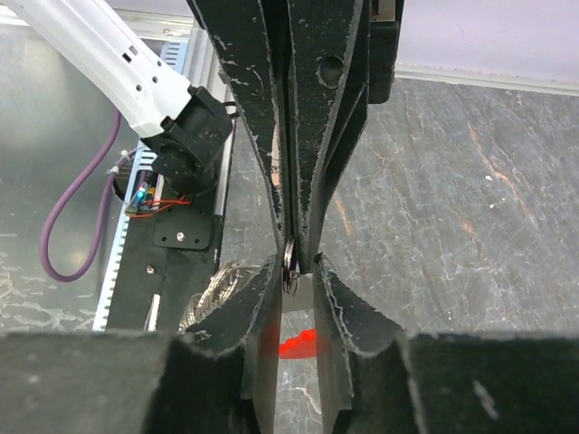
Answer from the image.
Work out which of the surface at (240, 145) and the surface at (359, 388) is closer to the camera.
surface at (359, 388)
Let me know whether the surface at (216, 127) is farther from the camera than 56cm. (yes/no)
no
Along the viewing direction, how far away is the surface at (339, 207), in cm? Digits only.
53
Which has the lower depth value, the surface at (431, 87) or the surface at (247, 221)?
surface at (247, 221)
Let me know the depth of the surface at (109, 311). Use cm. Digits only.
45
